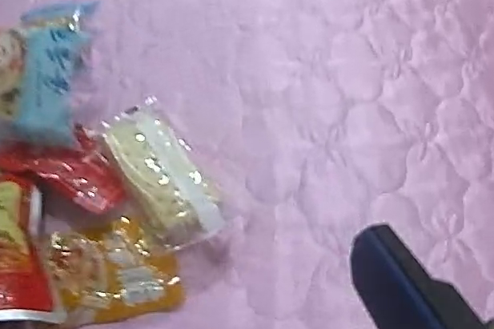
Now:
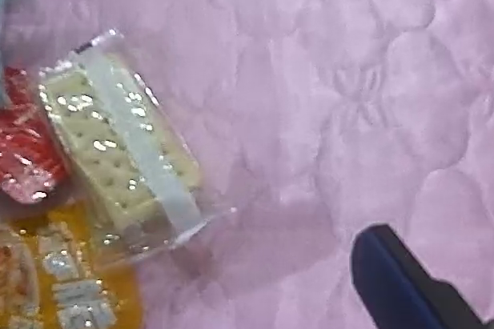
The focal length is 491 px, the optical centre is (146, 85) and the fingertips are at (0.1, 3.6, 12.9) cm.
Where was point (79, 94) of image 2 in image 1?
[134, 141]
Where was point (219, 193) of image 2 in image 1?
[233, 208]
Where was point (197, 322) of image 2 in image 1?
[220, 294]
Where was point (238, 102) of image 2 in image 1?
[243, 149]
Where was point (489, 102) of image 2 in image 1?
[422, 148]
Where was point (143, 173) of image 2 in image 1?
[184, 193]
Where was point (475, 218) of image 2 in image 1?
[412, 224]
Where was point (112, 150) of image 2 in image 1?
[161, 178]
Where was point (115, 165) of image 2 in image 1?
[164, 187]
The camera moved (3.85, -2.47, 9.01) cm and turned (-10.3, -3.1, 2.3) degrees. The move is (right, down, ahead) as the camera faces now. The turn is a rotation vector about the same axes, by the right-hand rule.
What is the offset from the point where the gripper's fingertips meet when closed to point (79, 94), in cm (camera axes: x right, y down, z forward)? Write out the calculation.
In image 1: (134, 141)
Lens distortion: small
Corrected for the turn = (134, 141) rotated by (10.3, 3.1, -2.3) degrees = (161, 52)
Parallax in x = 161 − 79 = 82 px
Pixels from centre = 161 − 146 = 15 px
Depth = (focal length × move right − pixels from centre × move ahead) / parallax = (491 × 3.85 − 15 × 9.01) / 82 = (1890.35 − 135.15) / 82 = 1755.2 / 82 = 21.4 cm
Right of the camera = (x − centre x) × depth / focal length = (79 − 146) × 21.4 / 491 = -2.9 cm
Down from the camera = (y − centre y) × depth / focal length = (94 − 85) × 21.4 / 491 = 0.4 cm
From the fingertips = (right, down, depth) − fingertips = (-2.9, 0.4, 21.4) − (0.1, 3.6, 12.9) = (-3.0, -3.2, 8.5) cm
Is that point where the fingertips would close? no
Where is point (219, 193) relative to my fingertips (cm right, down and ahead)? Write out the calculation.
In image 1: (233, 208)
Lens distortion: small
Corrected for the turn = (233, 208) rotated by (10.3, 3.1, -2.3) degrees = (261, 114)
Parallax in y = 114 − 193 = -79 px
Pixels from centre = 114 − 85 = 29 px
Depth = (focal length × move down − pixels from centre × move ahead) / parallax = (491 × (-2.47) − 29 × 9.01) / (-79) = (-1212.77 − 261.29) / (-79) = -1474.06 / (-79) = 18.7 cm
Right of the camera = (x − centre x) × depth / focal length = (219 − 146) × 18.7 / 491 = 2.8 cm
Down from the camera = (y − centre y) × depth / focal length = (193 − 85) × 18.7 / 491 = 4.1 cm
From the fingertips = (right, down, depth) − fingertips = (2.8, 4.1, 18.7) − (0.1, 3.6, 12.9) = (2.7, 0.5, 5.8) cm
Is that point where the fingertips would close? no
